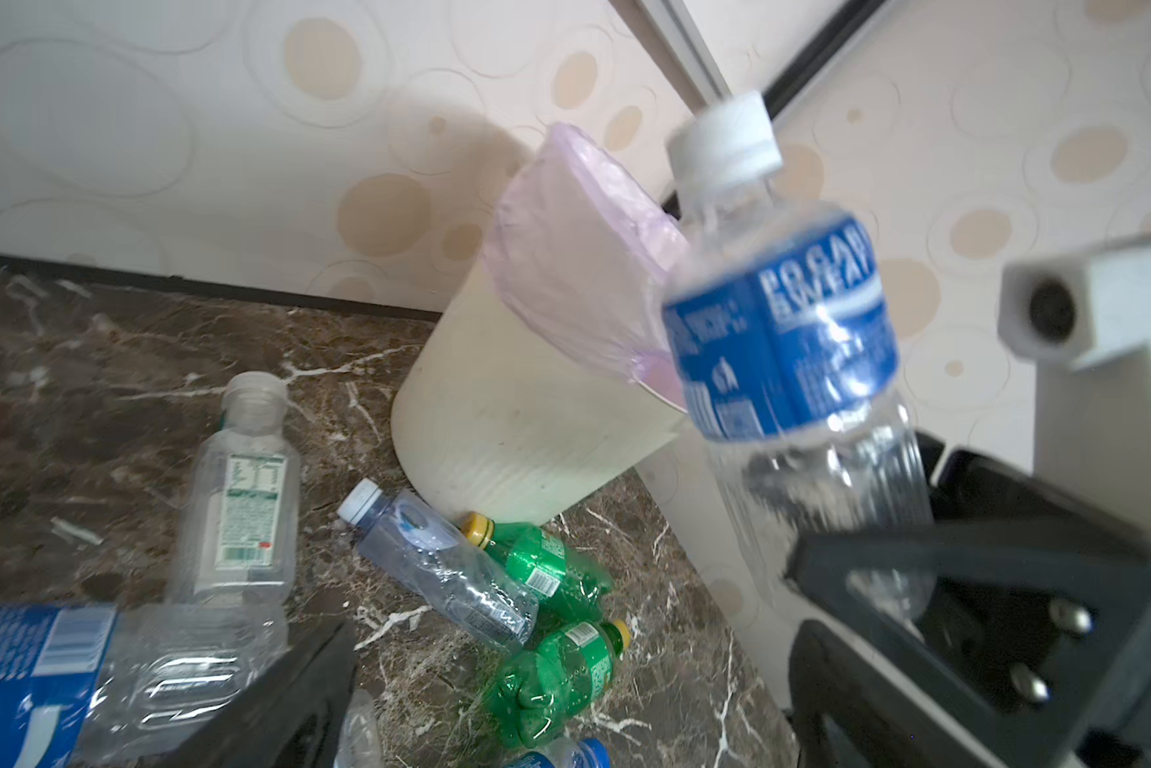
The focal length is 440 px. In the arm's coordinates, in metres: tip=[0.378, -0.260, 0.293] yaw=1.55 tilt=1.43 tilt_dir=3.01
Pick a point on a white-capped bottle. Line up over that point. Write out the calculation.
White-capped bottle: at (775, 307)
Where the gripper would land: below the image
Error right in the image ≈ 0.017 m
Error up in the image ≈ 0.063 m
Image right, in the arm's axes = (cos(yaw), sin(yaw)) = (cos(1.55), sin(1.55)) = (0.021, 1.000)
Image up, in the arm's axes = (-sin(yaw), cos(yaw)) = (-1.000, 0.021)
Move = error right · image right + error up · image up = 0.017 · (0.021, 1.000) + 0.063 · (-1.000, 0.021) = (-0.063, 0.018) m
Target = tip + move = (0.378, -0.260) + (-0.063, 0.018) = (0.315, -0.242) m
Length of the move = √((-0.063)² + 0.018²) = 0.066 m
Already lined up (within 0.02 m)? 0.066 ≥ 0.02, so no
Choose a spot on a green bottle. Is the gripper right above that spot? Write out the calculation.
Green bottle: at (557, 571)
Where the gripper would land: below the image
Error right in the image ≈ 0.166 m
Error up in the image ≈ 0.192 m
Image right, in the arm's axes = (cos(yaw), sin(yaw)) = (cos(1.55), sin(1.55)) = (0.021, 1.000)
Image up, in the arm's axes = (-sin(yaw), cos(yaw)) = (-1.000, 0.021)
Move = error right · image right + error up · image up = 0.166 · (0.021, 1.000) + 0.192 · (-1.000, 0.021) = (-0.189, 0.170) m
Target = tip + move = (0.378, -0.260) + (-0.189, 0.170) = (0.189, -0.090) m
Length of the move = √((-0.189)² + 0.170²) = 0.254 m
Lined up (within 0.02 m)? 0.254 ≥ 0.02, so no
